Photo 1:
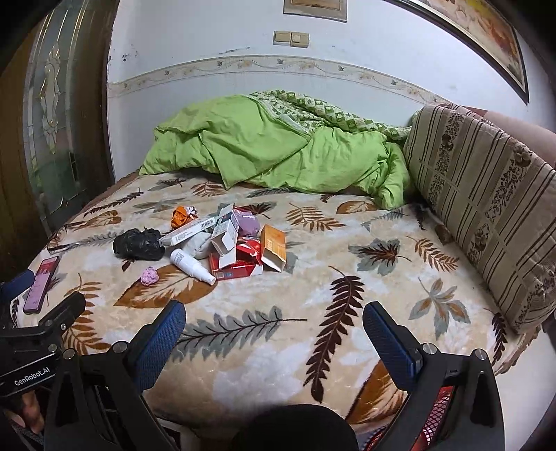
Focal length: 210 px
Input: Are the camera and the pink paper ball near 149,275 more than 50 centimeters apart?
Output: No
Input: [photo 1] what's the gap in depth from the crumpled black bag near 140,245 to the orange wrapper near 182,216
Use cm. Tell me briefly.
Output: Depth difference is 9.1 centimeters.
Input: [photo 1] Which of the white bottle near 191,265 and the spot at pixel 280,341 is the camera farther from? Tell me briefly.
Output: The white bottle near 191,265 is the more distant one.
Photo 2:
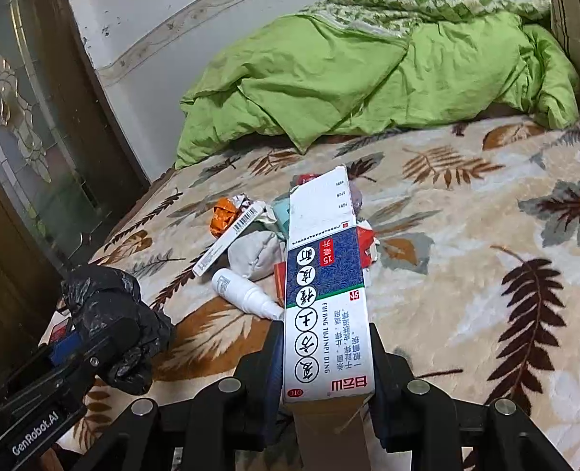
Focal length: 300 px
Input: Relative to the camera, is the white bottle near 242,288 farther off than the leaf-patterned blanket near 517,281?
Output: Yes
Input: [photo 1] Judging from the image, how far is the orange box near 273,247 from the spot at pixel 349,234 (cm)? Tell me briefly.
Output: approx 21.6 centimeters
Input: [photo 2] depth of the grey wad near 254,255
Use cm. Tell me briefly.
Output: 30.7 centimeters, roughly.
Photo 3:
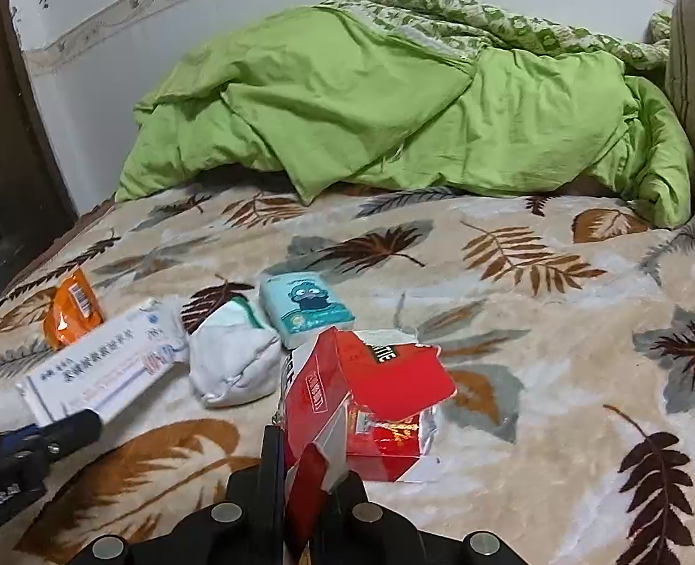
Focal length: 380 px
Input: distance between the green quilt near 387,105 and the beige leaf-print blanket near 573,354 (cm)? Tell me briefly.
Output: Approximately 41.7 centimeters.
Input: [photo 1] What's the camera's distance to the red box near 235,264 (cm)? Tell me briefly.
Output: Somewhere near 35.5 centimeters.
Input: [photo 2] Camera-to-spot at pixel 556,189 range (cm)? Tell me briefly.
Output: I'd say 25.0 centimeters.
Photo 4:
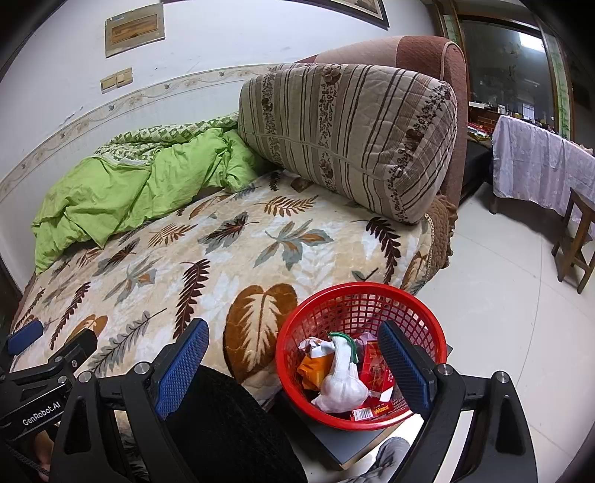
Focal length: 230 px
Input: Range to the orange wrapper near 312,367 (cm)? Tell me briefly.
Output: It's about 26.1 centimeters away.
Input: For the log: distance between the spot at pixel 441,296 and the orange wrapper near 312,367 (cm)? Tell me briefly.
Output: Just about 76.8 centimeters.
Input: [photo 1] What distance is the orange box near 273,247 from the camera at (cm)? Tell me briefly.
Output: The orange box near 273,247 sits about 37.3 centimeters away.
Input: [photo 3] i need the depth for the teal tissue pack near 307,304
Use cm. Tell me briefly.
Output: Close to 28.7 centimeters.
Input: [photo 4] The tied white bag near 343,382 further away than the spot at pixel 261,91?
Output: No
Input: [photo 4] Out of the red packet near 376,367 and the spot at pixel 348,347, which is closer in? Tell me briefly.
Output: The spot at pixel 348,347 is nearer the lens.
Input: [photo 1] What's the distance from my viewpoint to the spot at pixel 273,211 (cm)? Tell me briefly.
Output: Estimated at 57.4 centimeters.
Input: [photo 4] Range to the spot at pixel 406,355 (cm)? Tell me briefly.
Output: It's roughly 8.0 centimeters from the lens.
